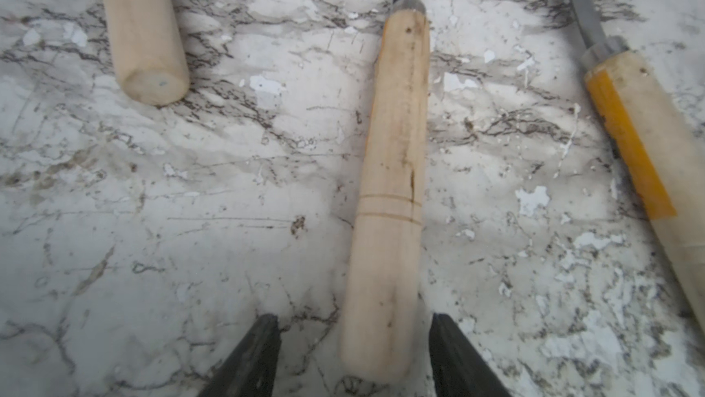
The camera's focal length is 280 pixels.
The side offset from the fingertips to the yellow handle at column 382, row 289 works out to 1.0 centimeters right.
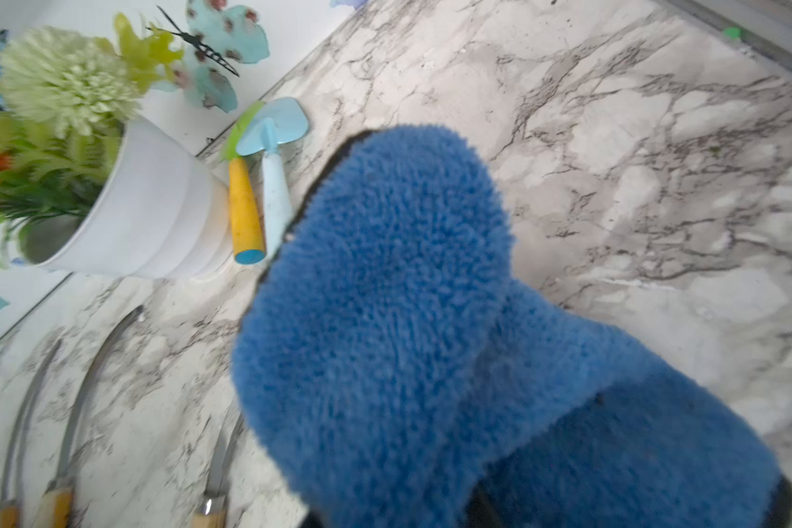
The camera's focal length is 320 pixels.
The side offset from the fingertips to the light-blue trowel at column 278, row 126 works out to 11.0 centimeters left.
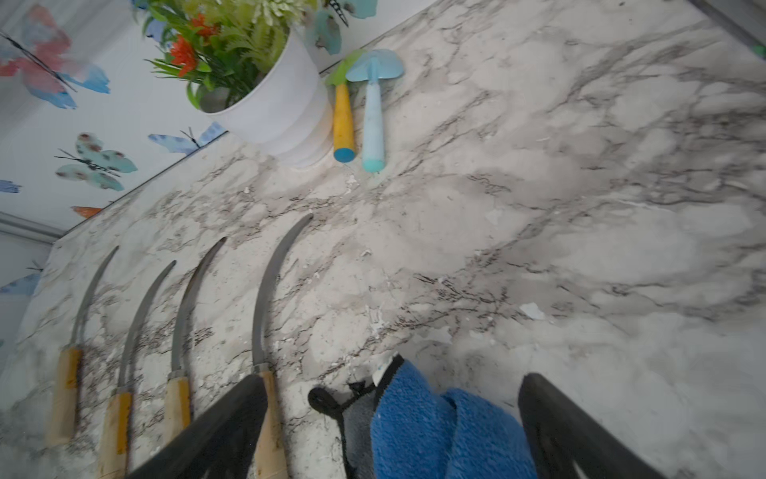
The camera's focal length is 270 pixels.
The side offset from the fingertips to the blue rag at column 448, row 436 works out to 2.9 centimeters right.
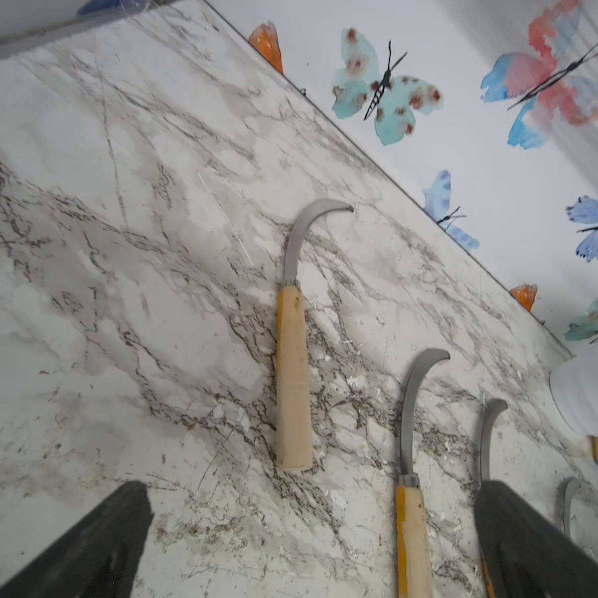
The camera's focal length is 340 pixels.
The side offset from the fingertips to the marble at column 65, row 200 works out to 16.1 centimeters left.
